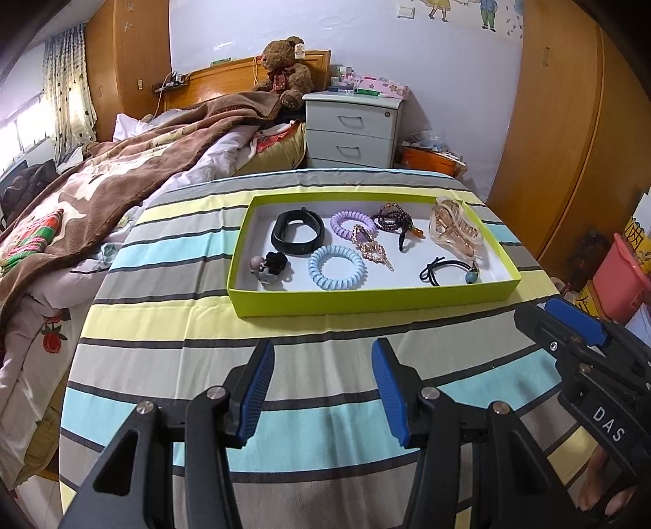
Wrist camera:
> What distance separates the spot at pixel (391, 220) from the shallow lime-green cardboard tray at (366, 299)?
I get 14.3 centimetres.
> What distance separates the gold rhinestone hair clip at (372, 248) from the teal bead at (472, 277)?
I get 10.9 centimetres.
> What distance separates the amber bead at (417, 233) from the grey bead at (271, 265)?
I get 17.2 centimetres.
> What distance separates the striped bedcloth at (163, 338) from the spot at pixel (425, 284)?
I get 24.5 centimetres.
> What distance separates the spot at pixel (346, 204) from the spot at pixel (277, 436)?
I get 25.3 centimetres.
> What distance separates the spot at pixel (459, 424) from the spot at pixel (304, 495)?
I get 11.2 centimetres.
